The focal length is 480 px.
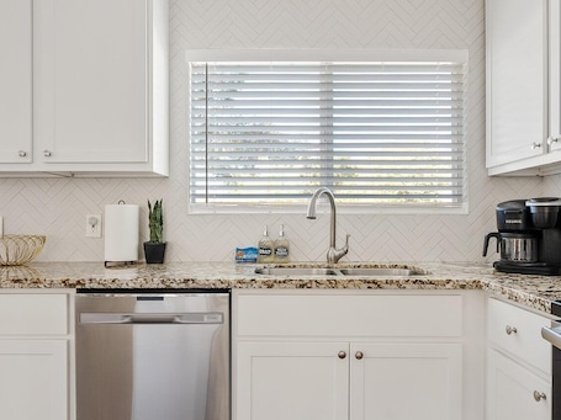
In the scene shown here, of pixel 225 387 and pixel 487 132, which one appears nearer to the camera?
pixel 225 387

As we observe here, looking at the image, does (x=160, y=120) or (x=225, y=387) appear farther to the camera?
(x=160, y=120)

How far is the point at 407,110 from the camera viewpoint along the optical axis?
8.29 feet

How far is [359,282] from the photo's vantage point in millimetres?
1801

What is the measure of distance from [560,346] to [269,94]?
183 cm

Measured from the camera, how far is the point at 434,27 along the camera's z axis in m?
2.49

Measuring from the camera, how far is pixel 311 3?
251cm

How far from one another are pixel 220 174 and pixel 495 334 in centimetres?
152

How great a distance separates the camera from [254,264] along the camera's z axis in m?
2.38

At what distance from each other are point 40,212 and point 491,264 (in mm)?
2335

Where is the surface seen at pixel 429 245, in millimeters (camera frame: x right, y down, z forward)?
(780, 188, 2482)

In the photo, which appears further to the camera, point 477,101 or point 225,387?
point 477,101

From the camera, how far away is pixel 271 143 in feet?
8.32

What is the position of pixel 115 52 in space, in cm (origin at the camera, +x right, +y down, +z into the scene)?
(-74, -71, 218)

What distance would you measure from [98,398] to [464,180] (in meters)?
2.00

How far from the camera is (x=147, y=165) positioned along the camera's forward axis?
7.24 feet

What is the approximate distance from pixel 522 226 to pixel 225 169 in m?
1.45

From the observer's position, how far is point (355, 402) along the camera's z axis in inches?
70.5

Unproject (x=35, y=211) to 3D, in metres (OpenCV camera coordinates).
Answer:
(-1.28, 0.01, 2.52)

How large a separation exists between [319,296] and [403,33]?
1501 millimetres

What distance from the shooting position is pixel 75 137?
2191 millimetres
